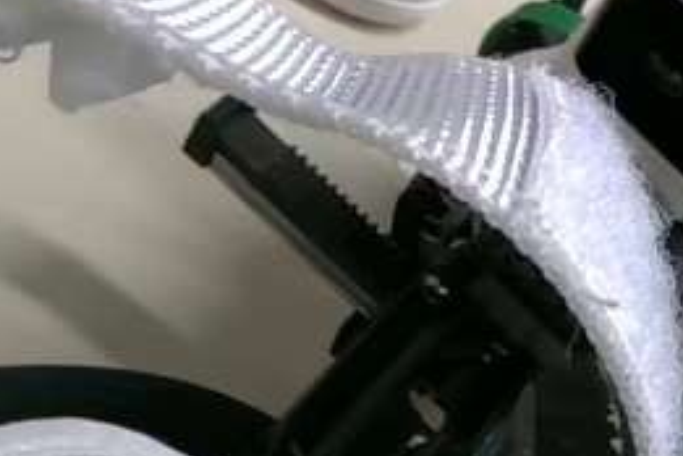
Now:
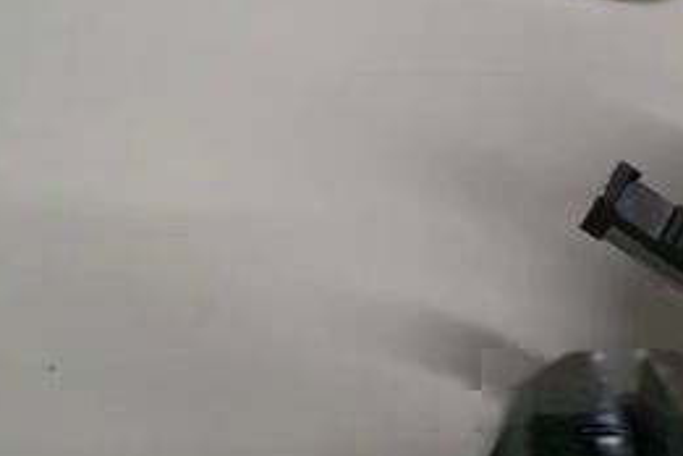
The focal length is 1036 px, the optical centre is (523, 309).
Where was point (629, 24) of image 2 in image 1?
[335, 40]
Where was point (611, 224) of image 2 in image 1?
[214, 150]
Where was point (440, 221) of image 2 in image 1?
[56, 139]
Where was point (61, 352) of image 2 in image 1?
out of view
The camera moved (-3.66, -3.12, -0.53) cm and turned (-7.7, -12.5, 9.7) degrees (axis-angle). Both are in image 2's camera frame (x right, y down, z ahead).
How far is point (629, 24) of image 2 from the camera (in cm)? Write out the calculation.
Same point in image 1: (335, 40)
Lens distortion: small
With the camera's turn undone = (335, 40) rotated by (7.7, 12.5, -9.7) degrees = (504, -90)
Disparity in x = 504 − 629 = -125 px
Pixels from centre = 504 − 523 = -19 px
Depth = (focal length × move right − pixels from centre × move ahead) ÷ disparity = (1036 × (-3.66) − (-19) × (-0.53)) ÷ (-125) = (-3791.76 − 10.07) ÷ (-125) = -3801.83 ÷ (-125) = 30.4 cm
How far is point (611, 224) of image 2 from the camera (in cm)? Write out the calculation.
Same point in image 1: (214, 150)
Lens distortion: small
With the camera's turn undone = (214, 150) rotated by (7.7, 12.5, -9.7) degrees = (410, 49)
Disparity in x = 410 − 611 = -201 px
Pixels from centre = 410 − 523 = -113 px
Depth = (focal length × move right − pixels from centre × move ahead) ÷ disparity = (1036 × (-3.66) − (-113) × (-0.53)) ÷ (-201) = (-3791.76 − 59.89) ÷ (-201) = -3851.65 ÷ (-201) = 19.2 cm
